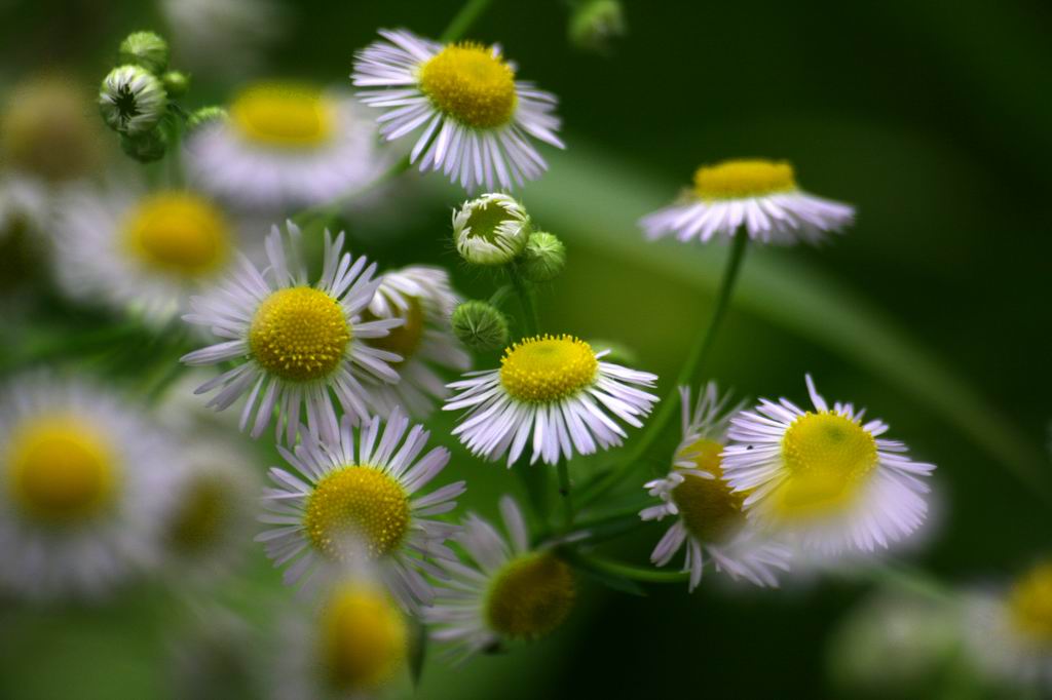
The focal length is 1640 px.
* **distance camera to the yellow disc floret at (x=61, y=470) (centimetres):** 11.3
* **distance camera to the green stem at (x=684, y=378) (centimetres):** 12.7
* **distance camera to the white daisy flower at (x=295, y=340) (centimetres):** 11.9
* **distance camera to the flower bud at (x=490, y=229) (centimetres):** 11.6
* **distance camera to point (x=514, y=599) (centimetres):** 12.4
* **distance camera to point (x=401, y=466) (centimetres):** 11.6
